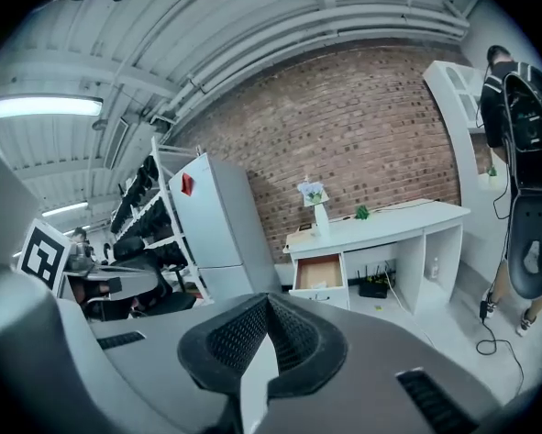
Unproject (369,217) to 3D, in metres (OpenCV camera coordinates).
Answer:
(0.761, -0.007, 0.947)

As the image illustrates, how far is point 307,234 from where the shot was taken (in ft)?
2.890

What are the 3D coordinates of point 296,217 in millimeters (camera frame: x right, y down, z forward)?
(258, -1, 1383)

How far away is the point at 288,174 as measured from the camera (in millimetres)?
1331

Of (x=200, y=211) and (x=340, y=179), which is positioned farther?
(x=340, y=179)

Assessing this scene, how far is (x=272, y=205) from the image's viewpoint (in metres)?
1.444

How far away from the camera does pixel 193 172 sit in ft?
3.102

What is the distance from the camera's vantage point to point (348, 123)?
3.439ft

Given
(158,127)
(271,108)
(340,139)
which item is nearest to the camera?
(340,139)

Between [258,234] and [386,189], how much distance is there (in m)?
1.289

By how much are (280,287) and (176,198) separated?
1.420 m

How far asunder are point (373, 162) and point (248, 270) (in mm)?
1429

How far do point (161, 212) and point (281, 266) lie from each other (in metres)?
1.310

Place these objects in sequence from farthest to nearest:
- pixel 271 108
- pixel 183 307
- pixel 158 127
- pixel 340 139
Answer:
pixel 158 127, pixel 271 108, pixel 340 139, pixel 183 307

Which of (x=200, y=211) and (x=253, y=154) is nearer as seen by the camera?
(x=200, y=211)

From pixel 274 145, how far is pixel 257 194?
541 mm

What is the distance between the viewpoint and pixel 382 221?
77.2 cm

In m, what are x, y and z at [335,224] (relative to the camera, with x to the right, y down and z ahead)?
(0.516, 0.056, 1.055)

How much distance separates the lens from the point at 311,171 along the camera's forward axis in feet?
4.106

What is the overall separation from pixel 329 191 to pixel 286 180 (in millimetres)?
427

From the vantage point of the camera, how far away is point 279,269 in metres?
1.523

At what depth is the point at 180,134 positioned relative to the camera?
1710 millimetres

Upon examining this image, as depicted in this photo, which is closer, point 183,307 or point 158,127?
point 183,307
